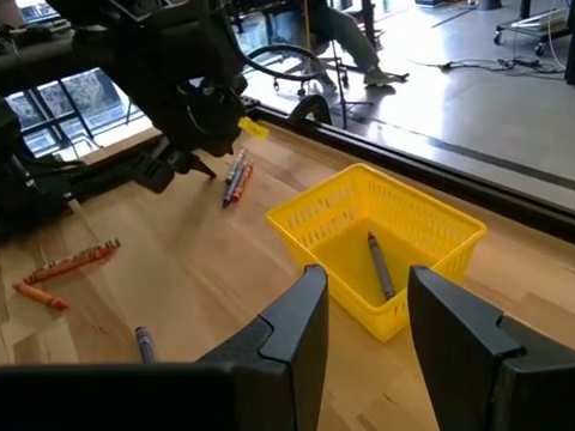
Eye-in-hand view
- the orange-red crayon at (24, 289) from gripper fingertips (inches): 17.5
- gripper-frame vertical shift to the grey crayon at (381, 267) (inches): 4.1 down
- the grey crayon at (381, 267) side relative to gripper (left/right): right
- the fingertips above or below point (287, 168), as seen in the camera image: below
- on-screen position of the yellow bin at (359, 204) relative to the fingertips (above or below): above
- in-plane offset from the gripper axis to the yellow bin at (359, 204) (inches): 0.5 to the right; 2.9 down
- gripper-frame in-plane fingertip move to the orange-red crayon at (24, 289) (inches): 13.1 to the left; 6.1 down
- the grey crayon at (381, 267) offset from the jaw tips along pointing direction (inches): 8.0
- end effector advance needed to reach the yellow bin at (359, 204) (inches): 10.9
